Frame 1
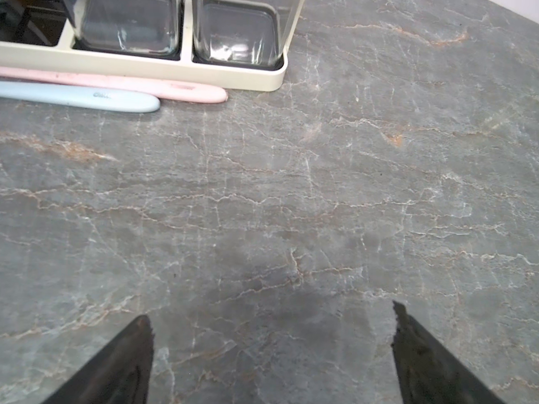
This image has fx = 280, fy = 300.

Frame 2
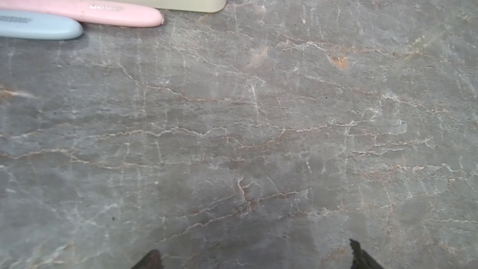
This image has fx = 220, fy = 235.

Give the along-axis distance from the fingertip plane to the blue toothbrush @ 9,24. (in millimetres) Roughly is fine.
75 millimetres.
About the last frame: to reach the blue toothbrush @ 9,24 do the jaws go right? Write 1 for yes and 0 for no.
0
